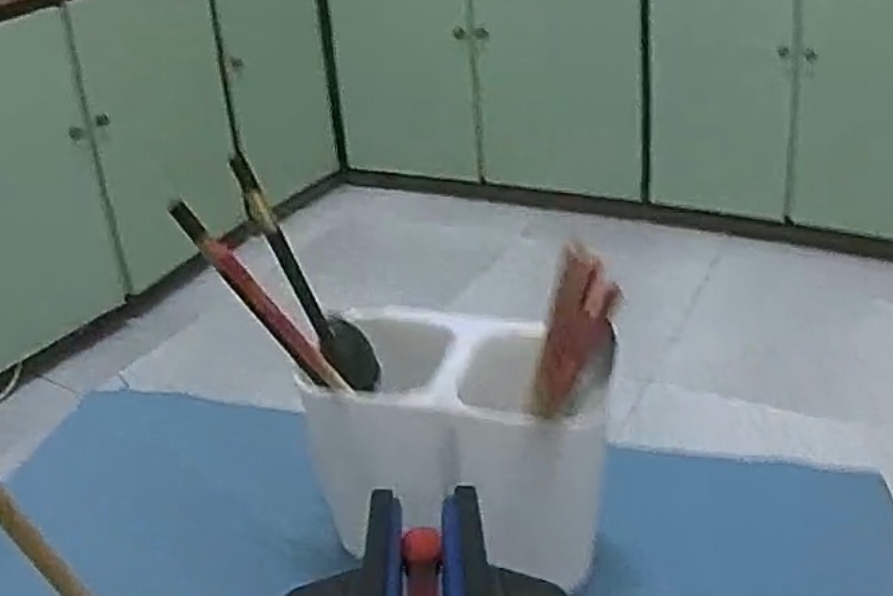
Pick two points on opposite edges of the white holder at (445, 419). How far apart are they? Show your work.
True size: about 14.0 cm
Edge pixels: (307, 426), (603, 462)
Size in the image = sqrt((603 - 307)^2 + (462 - 426)^2) = 298 px
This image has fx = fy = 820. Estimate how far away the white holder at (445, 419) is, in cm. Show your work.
Depth = focal length * true size / size in the image = 820 * 14.0 / 298 = 38.5 cm
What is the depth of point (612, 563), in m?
0.413
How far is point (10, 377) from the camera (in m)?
1.570
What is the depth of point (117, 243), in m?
1.727
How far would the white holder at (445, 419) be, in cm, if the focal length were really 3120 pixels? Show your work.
Depth = focal length * true size / size in the image = 3120 * 14.0 / 298 = 146.6 cm
